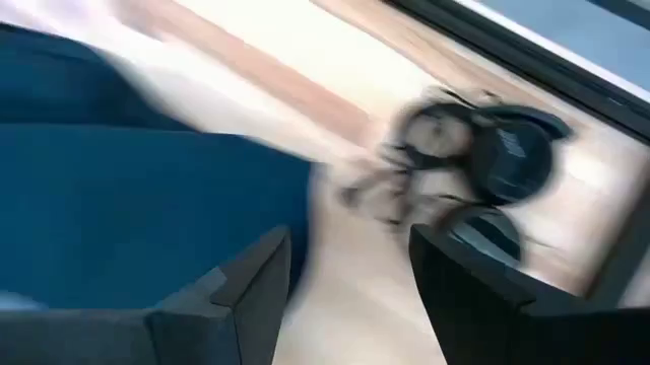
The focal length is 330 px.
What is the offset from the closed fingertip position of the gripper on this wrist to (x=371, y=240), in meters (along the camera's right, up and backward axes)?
(0.030, -0.029, -0.170)

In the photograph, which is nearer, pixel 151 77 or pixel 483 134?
pixel 483 134

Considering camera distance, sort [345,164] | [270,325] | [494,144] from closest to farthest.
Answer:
[270,325] < [494,144] < [345,164]

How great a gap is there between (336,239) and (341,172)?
5.8cm

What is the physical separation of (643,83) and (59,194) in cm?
51.5

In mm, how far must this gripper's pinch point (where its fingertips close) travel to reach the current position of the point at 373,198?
177

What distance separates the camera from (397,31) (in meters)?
0.297

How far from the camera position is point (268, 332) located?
0.079 m

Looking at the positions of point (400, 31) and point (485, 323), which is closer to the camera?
point (485, 323)

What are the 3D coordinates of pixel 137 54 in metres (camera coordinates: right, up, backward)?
(-0.175, 0.124, -0.309)

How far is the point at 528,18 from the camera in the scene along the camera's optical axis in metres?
0.289

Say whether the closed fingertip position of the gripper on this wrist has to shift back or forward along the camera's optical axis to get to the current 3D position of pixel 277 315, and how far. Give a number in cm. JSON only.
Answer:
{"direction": "back", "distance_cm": 2.1}

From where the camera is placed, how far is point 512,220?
247mm

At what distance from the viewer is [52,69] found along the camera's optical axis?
1.017 feet

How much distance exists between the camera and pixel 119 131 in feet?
0.975

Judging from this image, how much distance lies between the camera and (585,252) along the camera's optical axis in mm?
267

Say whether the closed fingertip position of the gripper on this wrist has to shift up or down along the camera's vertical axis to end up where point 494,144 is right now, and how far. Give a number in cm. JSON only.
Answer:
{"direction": "up", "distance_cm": 4.9}

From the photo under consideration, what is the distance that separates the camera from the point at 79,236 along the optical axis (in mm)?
290

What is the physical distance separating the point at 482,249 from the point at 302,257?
142 millimetres

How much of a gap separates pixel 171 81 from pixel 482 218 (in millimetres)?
293

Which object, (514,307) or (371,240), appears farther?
(371,240)

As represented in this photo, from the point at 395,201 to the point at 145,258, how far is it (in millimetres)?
222

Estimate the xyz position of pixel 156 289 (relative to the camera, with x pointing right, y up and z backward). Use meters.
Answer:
(-0.143, -0.091, -0.283)

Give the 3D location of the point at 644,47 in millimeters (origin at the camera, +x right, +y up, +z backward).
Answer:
(276, 118, -281)

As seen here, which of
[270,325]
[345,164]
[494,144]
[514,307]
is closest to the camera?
[514,307]

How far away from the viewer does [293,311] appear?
0.908 feet

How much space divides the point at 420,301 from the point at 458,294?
21.2 centimetres
